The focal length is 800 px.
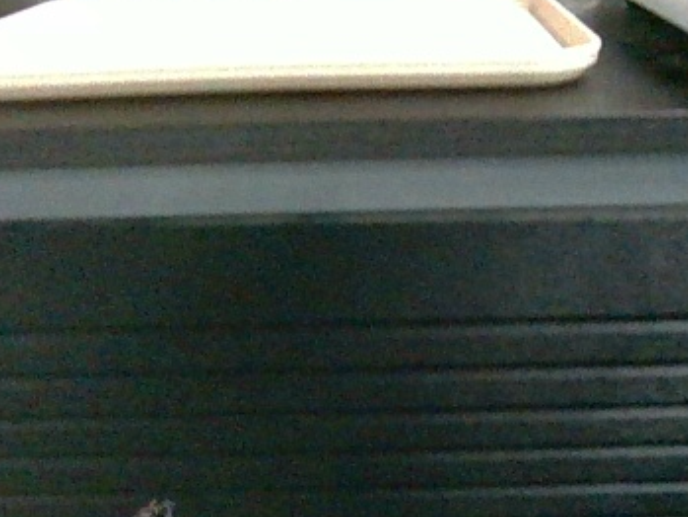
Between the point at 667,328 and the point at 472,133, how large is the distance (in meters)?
0.116

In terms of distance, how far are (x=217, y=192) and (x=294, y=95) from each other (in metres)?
0.051

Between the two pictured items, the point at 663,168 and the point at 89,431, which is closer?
the point at 663,168

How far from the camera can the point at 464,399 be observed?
342mm

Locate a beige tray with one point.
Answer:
(243, 42)

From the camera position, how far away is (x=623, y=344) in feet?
1.061

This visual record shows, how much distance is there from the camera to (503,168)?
30.4 centimetres

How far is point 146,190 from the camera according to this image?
325 millimetres

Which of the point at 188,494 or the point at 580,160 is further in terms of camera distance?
the point at 188,494

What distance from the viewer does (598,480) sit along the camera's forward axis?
35.4cm

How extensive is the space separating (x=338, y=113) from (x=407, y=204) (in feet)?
0.142

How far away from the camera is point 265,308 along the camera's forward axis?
0.335 meters

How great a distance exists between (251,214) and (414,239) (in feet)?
0.215

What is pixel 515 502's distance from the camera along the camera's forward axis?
1.186ft

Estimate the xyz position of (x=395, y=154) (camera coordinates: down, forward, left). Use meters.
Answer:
(-0.039, 0.307, -0.020)

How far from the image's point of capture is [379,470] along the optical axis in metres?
0.362

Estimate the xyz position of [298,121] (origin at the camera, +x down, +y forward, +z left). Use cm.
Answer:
(-5.1, 30.9, 1.6)

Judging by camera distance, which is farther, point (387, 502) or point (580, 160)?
point (387, 502)
